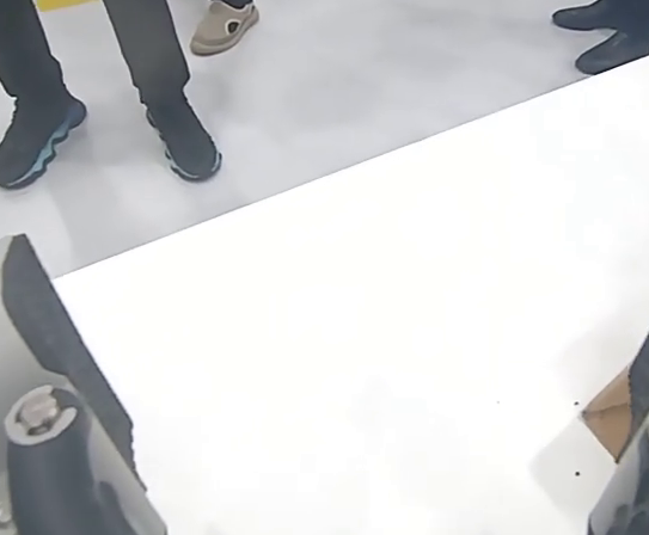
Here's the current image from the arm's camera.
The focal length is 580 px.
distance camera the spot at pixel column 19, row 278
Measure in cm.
9.7

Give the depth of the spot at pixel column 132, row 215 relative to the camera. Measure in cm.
117.2

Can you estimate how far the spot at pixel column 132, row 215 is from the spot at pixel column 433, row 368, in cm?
97.1

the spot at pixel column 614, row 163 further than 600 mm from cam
Nope.

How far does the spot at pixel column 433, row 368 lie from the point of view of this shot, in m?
0.325

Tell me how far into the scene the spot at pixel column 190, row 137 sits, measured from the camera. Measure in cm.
122.2

